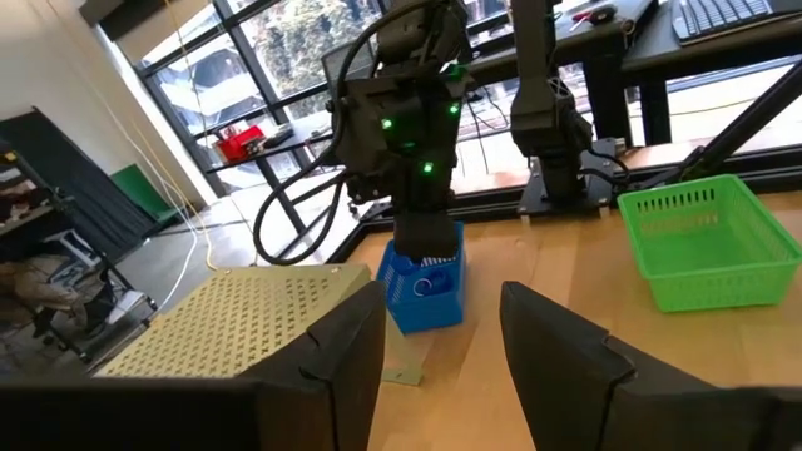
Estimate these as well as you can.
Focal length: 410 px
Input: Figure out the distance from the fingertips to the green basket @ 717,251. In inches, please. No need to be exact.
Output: about 18 inches
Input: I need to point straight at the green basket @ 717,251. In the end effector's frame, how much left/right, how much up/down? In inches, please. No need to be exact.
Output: right: 13 inches, down: 4 inches
